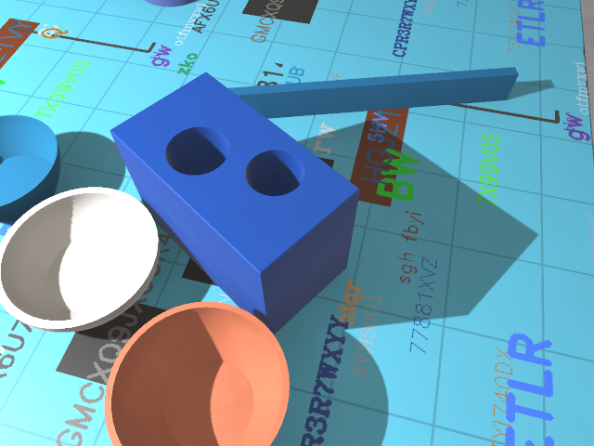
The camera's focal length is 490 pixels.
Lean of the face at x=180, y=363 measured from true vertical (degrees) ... 37 deg
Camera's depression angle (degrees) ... 57 deg
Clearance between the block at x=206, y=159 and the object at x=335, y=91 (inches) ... 1.5 inches
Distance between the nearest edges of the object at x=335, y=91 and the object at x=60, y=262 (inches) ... 3.3 inches
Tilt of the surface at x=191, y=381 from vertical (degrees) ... 90 deg
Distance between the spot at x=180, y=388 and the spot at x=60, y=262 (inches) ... 4.4 inches
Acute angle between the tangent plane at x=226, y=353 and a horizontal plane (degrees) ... 53 deg
